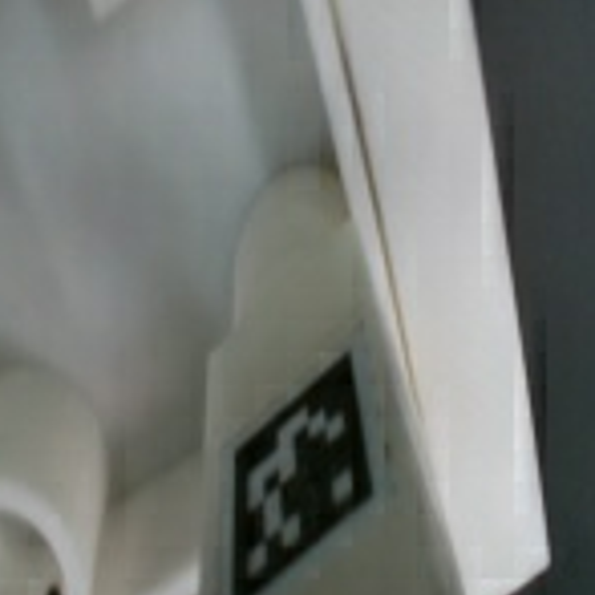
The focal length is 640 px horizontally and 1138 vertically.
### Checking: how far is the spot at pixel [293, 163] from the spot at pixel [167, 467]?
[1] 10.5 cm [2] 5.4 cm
2

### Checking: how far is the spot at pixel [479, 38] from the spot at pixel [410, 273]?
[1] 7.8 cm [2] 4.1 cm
2

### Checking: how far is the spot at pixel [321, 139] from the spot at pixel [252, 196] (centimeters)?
1.7 cm

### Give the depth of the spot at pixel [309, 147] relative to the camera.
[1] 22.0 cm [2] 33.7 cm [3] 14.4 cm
3

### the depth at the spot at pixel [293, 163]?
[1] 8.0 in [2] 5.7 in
2

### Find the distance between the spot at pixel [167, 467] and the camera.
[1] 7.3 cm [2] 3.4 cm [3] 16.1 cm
3

